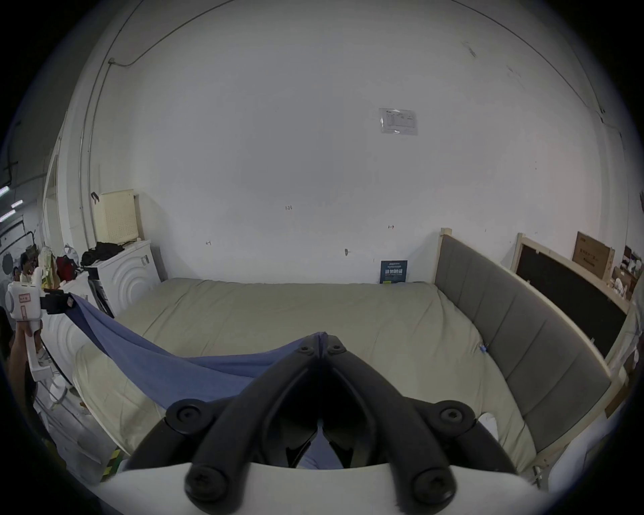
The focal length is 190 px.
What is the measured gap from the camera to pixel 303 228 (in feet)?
3.74

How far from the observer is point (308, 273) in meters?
1.23

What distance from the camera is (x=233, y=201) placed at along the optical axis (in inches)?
43.89

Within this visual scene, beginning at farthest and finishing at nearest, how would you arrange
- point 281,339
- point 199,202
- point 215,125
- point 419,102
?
point 199,202 → point 215,125 → point 419,102 → point 281,339

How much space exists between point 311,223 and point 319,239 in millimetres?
111

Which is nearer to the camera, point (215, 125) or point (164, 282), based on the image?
point (215, 125)

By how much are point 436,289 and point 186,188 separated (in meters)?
1.78

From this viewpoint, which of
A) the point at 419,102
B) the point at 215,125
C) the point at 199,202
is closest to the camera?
the point at 419,102

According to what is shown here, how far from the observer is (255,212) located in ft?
3.70

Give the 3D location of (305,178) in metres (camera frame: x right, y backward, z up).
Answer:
(-0.096, -1.037, 0.458)

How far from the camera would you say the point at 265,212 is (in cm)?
112.4

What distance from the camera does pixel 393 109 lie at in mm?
839

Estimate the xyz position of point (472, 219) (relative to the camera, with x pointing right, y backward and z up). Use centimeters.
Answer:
(100.4, -100.0, 25.4)

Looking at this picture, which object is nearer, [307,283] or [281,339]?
[281,339]

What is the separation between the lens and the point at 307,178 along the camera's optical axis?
3.399ft

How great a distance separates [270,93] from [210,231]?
3.322ft

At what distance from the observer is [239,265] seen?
1.26 metres

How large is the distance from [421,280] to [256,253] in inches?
44.27

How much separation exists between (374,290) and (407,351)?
0.48m

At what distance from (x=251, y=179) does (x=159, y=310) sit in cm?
98.9

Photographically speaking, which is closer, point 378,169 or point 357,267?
point 378,169

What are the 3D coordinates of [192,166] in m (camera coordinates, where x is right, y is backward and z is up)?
(-0.927, -1.046, 0.652)

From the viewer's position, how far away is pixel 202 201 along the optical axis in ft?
3.71
